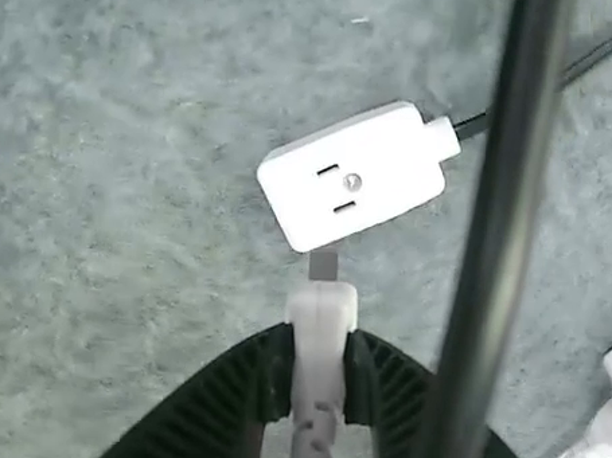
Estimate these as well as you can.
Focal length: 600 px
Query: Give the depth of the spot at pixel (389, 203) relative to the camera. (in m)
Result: Looks like 0.177 m.
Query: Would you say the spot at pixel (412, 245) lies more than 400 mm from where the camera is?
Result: no
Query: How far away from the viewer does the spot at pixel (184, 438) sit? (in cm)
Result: The camera is 9.5 cm from the spot at pixel (184, 438).
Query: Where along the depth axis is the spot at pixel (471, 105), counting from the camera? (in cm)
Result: It's roughly 18.3 cm from the lens.
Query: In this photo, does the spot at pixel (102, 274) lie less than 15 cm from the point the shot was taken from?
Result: no
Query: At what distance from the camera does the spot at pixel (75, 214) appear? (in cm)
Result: I'd estimate 20.6 cm.
